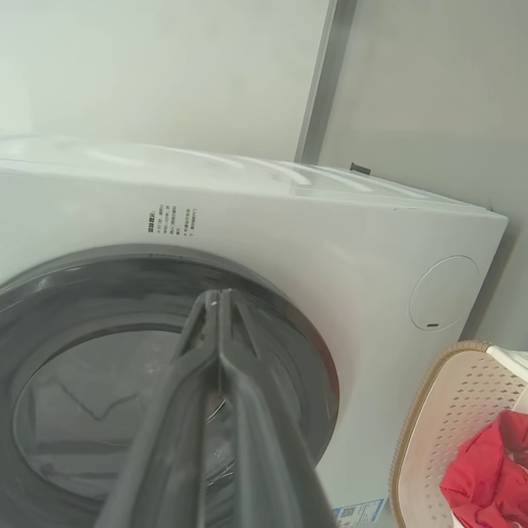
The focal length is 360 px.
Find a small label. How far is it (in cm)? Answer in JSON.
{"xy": [174, 218], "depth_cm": 37.6}
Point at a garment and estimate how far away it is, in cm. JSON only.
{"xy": [516, 459], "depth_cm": 40.9}
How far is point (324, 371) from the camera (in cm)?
47.9
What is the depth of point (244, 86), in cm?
88.8
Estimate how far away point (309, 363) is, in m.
0.457
